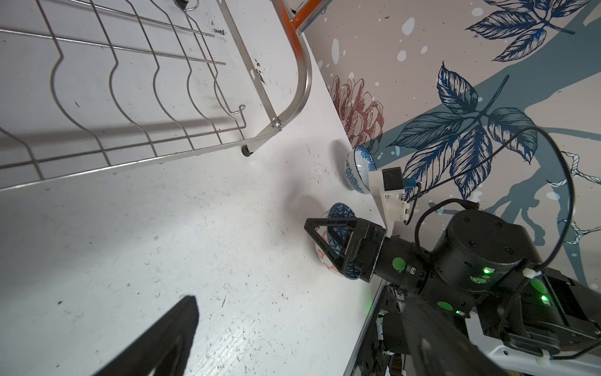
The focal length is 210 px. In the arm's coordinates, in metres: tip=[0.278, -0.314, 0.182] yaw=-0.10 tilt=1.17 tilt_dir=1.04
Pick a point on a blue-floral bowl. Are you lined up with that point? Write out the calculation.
Blue-floral bowl: at (356, 173)
Spot straight below the gripper: (167, 311)
Gap right in the picture ≈ 0.295 m
Gap up in the picture ≈ 0.250 m
Picture right, in the arm's axes = (cos(yaw), sin(yaw)) = (cos(-0.10), sin(-0.10)) = (0.995, -0.100)
Picture up, in the arm's axes = (-sin(yaw), cos(yaw)) = (0.100, 0.995)
Move = gap right · picture right + gap up · picture up = 0.295 · (0.995, -0.100) + 0.250 · (0.100, 0.995) = (0.319, 0.219) m
New position = tip + move = (0.278, -0.314) + (0.319, 0.219) = (0.597, -0.095) m
Length of the move = √(0.319² + 0.219²) = 0.387 m
Lined up (within 0.02 m)? 0.387 ≥ 0.02, so no
